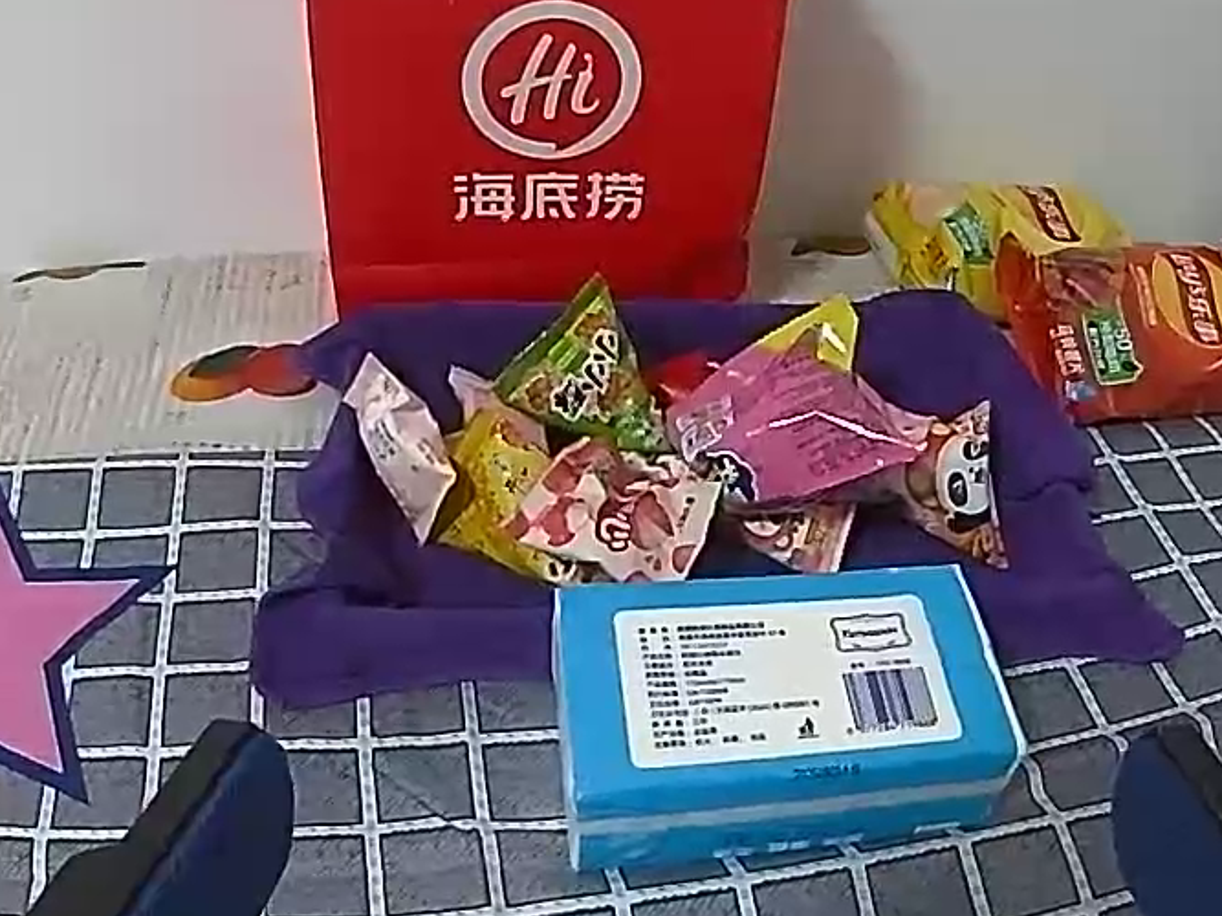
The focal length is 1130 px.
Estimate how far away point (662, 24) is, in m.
0.500
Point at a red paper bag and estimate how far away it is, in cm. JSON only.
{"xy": [548, 55], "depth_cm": 49.9}
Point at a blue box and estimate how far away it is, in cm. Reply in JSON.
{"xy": [781, 706], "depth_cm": 37.0}
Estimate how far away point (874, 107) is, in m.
0.697
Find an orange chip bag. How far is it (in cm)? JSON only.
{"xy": [1153, 328], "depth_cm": 59.6}
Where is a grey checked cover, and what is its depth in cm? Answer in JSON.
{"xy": [394, 915], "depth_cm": 35.1}
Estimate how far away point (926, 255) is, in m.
0.653
